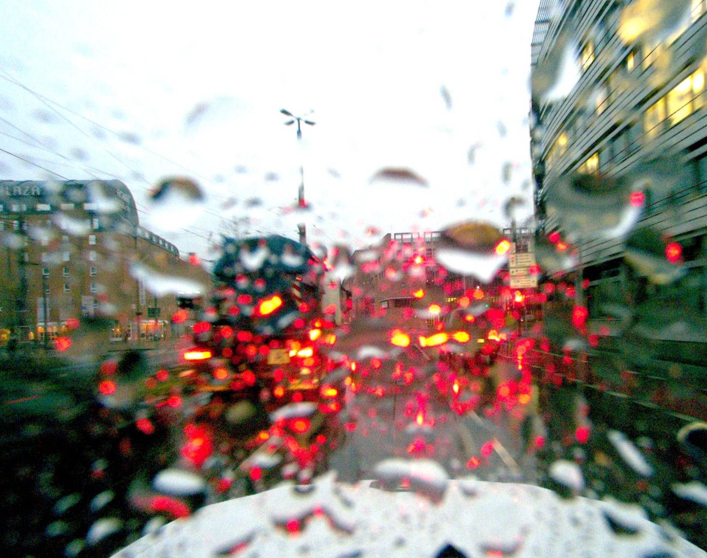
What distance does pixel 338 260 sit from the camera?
9.37 metres

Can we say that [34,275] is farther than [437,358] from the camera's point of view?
Yes

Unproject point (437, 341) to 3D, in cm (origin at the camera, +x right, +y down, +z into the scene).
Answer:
(292, 213, 1421)

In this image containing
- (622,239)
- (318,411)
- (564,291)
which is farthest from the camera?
(564,291)

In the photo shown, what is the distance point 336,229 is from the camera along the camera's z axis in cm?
954

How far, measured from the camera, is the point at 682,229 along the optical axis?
1094 cm

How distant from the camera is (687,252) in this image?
10.9 meters

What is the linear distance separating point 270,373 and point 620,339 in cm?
1956

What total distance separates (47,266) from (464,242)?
75986 millimetres

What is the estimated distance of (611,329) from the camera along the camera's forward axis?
22.3 metres

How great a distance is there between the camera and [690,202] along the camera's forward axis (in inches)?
429

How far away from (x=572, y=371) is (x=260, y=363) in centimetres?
3081

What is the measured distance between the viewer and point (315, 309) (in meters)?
9.38

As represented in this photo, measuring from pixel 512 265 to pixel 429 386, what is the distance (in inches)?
923

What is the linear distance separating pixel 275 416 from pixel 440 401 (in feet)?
23.8

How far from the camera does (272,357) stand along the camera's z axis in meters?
8.57

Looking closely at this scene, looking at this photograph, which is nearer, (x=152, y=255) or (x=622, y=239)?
(x=152, y=255)

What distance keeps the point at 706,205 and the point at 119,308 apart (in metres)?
84.3

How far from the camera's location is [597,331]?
2389 cm

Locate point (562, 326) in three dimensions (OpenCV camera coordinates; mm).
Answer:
(17056, 3806, 32583)

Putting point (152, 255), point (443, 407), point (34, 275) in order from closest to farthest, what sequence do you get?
point (443, 407), point (152, 255), point (34, 275)

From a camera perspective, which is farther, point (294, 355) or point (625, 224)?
point (625, 224)

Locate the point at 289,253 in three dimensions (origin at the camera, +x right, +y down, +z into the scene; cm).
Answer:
(-133, -50, 933)
